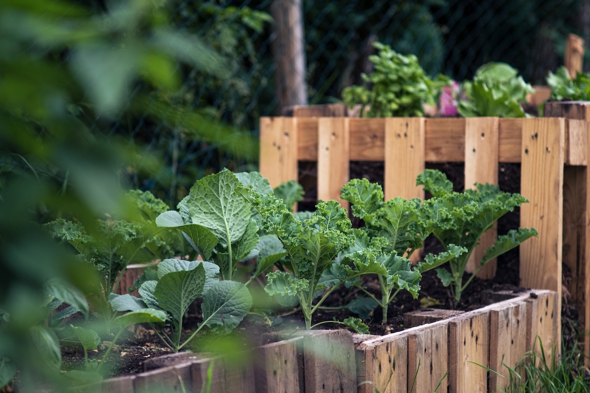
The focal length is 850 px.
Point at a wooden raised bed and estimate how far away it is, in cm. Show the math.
Pixel: (373, 357)
Edge pixels: (101, 386), (557, 336)
Size in the image = √((557 − 101)² + (386 − 336)²) = 459 px
True size ≈ 94.4 cm
Depth = focal length × true size / size in the image = 850 × 94.4 / 459 = 174.8 cm
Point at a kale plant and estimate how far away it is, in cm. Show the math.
Pixel: (185, 292)
Edge pixels: (109, 298), (251, 300)
Size in the image = √((251 − 109)² + (300 − 298)²) = 142 px
True size ≈ 30.9 cm
Depth = focal length × true size / size in the image = 850 × 30.9 / 142 = 185.0 cm
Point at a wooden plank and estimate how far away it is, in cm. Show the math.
Pixel: (543, 204)
Edge pixels: (543, 119), (558, 333)
Size in the image = √((558 − 543)² + (333 − 119)²) = 215 px
True size ≈ 59.5 cm
Depth = focal length × true size / size in the image = 850 × 59.5 / 215 = 235.2 cm
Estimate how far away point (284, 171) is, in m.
2.709
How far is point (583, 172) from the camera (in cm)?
246.4
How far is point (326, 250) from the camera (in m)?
1.841
